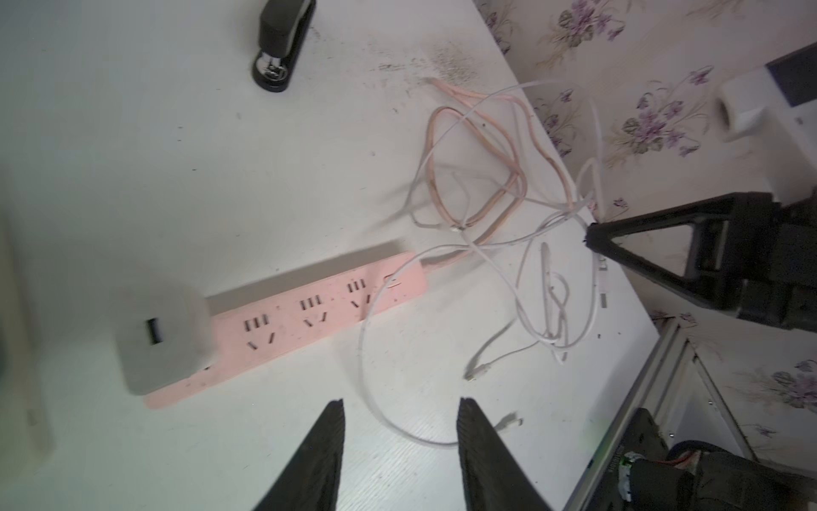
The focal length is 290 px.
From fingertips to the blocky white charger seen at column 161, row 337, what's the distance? 138 millimetres
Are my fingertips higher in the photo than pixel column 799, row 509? yes
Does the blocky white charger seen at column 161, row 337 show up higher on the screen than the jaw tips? yes
